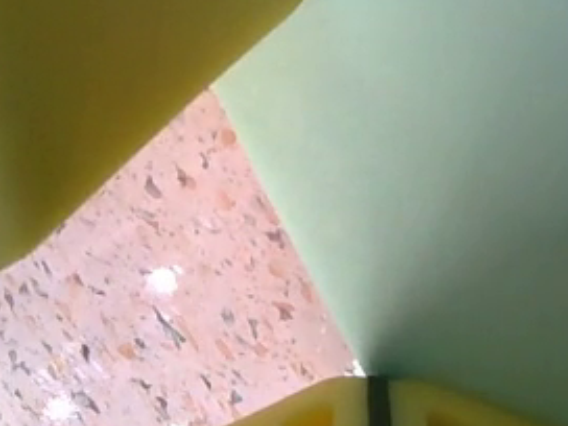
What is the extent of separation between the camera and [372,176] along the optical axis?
82 mm

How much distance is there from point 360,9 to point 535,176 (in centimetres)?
2.2

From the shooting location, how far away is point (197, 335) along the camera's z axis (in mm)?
117

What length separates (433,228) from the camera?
0.079 meters

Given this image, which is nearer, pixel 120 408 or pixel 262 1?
pixel 262 1

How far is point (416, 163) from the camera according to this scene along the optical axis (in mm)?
77

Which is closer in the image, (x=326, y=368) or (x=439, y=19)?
(x=439, y=19)

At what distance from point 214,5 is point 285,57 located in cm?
2.2

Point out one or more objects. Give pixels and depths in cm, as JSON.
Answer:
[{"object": "paper plane", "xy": [495, 153], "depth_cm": 7.1}]

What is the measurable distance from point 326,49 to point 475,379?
0.120 feet

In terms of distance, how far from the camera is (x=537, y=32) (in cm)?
6.4

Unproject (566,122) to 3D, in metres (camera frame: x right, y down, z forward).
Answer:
(0.023, -0.007, 0.065)

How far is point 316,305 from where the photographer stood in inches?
3.88

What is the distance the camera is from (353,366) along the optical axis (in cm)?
9.9

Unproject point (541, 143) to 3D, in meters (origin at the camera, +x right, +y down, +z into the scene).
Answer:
(0.022, -0.006, 0.068)

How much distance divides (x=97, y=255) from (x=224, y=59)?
6.8 centimetres

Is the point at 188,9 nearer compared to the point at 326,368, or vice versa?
the point at 188,9

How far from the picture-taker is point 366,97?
7.8cm
